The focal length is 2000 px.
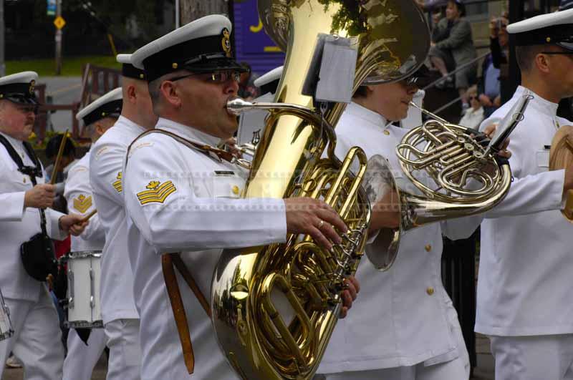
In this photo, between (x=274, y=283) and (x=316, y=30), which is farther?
(x=316, y=30)

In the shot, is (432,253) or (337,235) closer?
(337,235)

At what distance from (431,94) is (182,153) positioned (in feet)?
67.2

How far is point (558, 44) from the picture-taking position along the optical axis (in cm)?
942

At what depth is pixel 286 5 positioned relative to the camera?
7.51m

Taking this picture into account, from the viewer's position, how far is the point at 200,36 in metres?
6.84

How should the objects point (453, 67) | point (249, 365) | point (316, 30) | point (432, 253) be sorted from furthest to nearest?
1. point (453, 67)
2. point (432, 253)
3. point (316, 30)
4. point (249, 365)

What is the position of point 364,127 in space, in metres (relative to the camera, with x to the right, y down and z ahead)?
(0.33, -0.27, 8.59)

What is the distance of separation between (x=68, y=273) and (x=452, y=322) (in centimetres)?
396

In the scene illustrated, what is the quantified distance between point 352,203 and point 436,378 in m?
1.85

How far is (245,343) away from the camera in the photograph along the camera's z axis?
5.95 meters

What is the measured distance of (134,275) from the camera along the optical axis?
6814 millimetres

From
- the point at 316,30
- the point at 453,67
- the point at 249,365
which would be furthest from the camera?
the point at 453,67

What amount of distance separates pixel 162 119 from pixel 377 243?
1205 mm

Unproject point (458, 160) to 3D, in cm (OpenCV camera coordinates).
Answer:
(68, -12, 788)

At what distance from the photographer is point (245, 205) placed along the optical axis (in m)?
6.06

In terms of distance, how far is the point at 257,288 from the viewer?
236 inches

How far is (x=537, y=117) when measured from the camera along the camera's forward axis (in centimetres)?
933

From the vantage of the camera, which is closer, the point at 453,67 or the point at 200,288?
the point at 200,288

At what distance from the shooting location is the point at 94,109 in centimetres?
1358

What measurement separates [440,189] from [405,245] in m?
0.58

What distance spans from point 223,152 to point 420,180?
4.44 ft

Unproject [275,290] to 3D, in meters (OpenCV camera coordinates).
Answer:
(-0.03, 0.31, 6.16)
